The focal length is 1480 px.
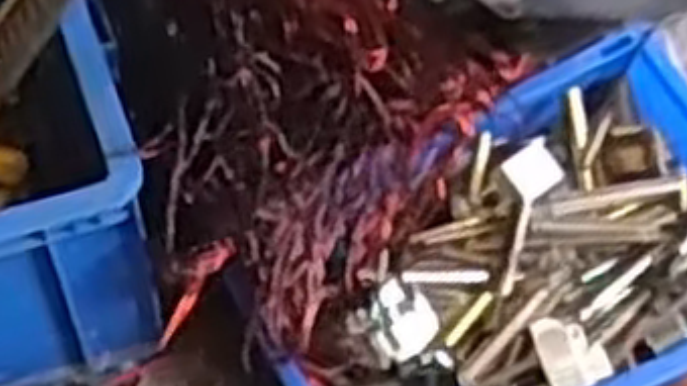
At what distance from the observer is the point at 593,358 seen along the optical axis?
32.94 inches

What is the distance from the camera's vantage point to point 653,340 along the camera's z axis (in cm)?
85.6

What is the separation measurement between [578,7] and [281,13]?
207 mm

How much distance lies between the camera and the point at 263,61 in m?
0.799

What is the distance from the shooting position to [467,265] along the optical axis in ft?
2.833

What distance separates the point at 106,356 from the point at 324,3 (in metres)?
0.260

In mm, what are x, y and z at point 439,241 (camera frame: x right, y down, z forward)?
(57, 29, 876)

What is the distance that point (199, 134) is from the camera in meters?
0.802

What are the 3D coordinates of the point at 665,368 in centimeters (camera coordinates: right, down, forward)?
(18.5, 10.1, 84.2)

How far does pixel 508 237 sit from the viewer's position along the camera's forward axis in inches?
34.29

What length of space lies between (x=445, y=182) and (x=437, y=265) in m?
0.056

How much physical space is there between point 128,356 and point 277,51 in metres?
0.231

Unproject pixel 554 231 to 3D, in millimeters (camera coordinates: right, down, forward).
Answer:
(124, 23, 869)

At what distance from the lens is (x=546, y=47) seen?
974 mm

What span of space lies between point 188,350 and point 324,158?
164 mm

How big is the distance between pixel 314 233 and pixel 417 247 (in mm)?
71

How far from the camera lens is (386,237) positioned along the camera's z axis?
871 mm

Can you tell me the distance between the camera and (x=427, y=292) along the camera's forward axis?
2.780ft
